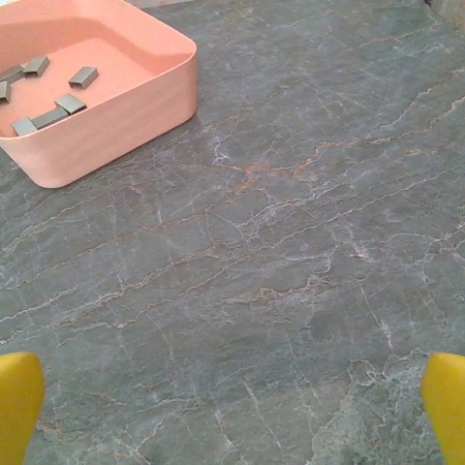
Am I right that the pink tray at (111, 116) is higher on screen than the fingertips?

Yes.

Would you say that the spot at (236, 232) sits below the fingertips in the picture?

No.

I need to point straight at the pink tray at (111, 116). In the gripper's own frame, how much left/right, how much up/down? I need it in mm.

68 millimeters left, 37 millimeters up.

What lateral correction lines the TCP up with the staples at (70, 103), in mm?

117 millimeters left.

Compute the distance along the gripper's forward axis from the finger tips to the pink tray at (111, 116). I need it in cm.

15.0 centimeters.

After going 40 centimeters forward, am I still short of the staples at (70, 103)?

No.

